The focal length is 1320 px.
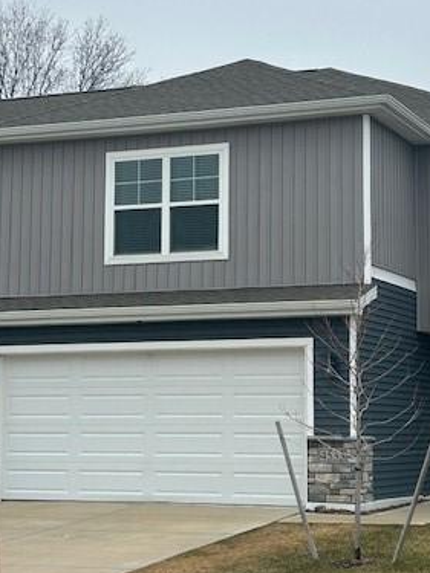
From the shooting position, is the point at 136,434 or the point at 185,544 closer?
the point at 185,544

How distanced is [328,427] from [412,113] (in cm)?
476

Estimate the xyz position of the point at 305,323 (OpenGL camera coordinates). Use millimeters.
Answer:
(1224, -498, -17872)

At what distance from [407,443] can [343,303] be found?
10.2 ft

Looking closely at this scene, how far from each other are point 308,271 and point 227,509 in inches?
137

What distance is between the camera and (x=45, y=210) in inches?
798

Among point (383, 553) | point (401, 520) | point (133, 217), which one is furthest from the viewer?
point (133, 217)

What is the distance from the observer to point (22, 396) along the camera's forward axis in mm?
19732

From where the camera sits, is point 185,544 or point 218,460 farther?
point 218,460

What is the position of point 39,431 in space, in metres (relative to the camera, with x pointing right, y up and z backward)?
(-2.59, -2.14, -19.54)

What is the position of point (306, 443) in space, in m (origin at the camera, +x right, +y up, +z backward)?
(1.23, -2.10, -17.62)

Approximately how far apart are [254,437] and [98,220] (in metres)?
4.17

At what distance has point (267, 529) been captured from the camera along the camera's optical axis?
15699mm

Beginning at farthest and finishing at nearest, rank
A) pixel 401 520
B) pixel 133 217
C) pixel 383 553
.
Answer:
pixel 133 217, pixel 401 520, pixel 383 553

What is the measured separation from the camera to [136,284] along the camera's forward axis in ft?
64.1

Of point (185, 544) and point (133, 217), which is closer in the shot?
point (185, 544)

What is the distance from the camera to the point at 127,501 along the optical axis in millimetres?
18828

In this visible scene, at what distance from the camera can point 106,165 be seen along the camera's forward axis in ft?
65.2

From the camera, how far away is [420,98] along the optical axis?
22172 mm

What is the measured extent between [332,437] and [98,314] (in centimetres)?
388

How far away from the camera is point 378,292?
18.4 metres

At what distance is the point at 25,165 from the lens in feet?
67.2

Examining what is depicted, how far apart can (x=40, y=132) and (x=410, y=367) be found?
6.63m
